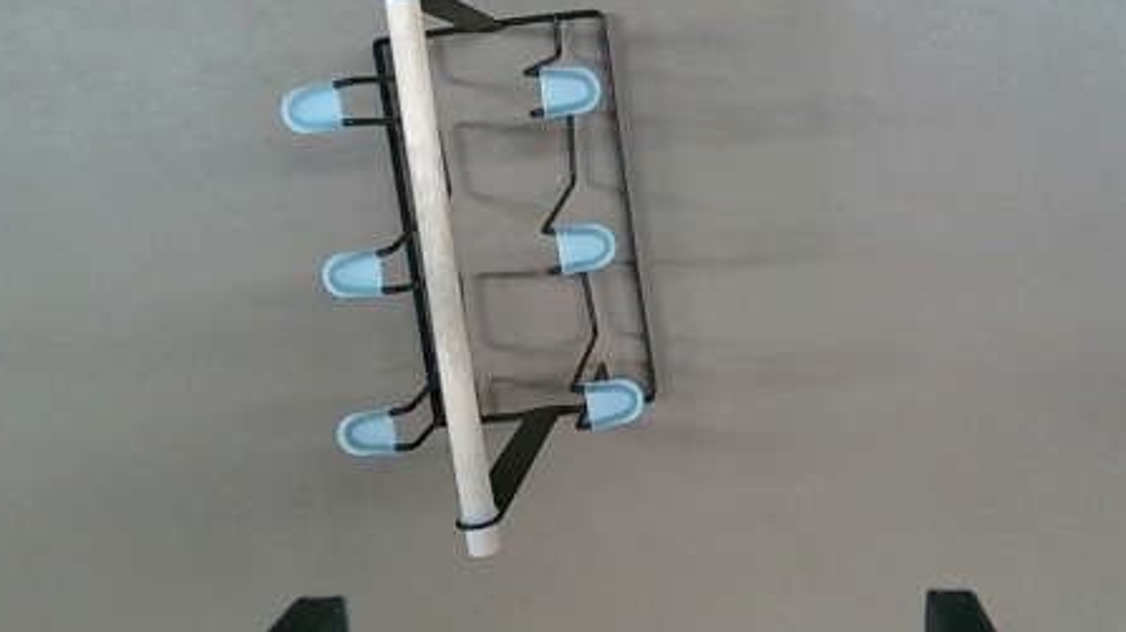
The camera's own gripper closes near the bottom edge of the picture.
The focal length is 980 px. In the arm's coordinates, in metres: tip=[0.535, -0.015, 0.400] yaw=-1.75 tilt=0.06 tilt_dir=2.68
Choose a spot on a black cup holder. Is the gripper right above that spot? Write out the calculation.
Black cup holder: at (494, 258)
Going straight down, the gripper lands at: (697, 249)
Gap right in the picture: about -0.117 m
Gap up in the picture: about -0.003 m
Picture right, in the arm's axes = (cos(yaw), sin(yaw)) = (cos(-1.75), sin(-1.75)) = (-0.178, -0.984)
Picture up, in the arm's axes = (-sin(yaw), cos(yaw)) = (0.984, -0.178)
Move = gap right * picture right + gap up * picture up = -0.117 * (-0.178, -0.984) + (-0.003) * (0.984, -0.178) = (0.018, 0.116) m
Target = tip + move = (0.535, -0.015) + (0.018, 0.116) = (0.553, 0.101) m
Distance to move = sqrt(0.018^2 + 0.116^2) = 0.117 m
Lined up (within 0.02 m)? 0.117 >= 0.02, so no
